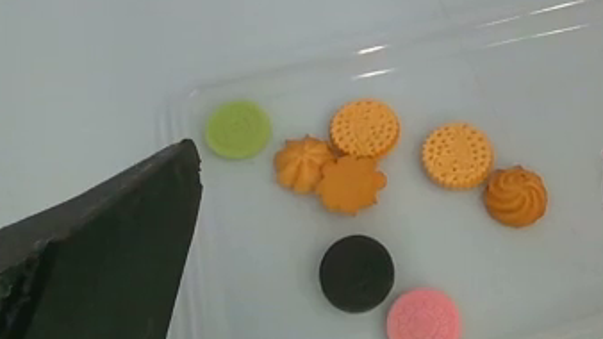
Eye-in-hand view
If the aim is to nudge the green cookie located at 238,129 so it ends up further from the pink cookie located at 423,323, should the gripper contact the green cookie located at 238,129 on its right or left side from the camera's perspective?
Right.
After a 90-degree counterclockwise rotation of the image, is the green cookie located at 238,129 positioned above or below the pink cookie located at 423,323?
Below.
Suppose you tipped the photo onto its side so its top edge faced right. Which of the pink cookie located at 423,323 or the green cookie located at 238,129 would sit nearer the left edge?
The pink cookie.
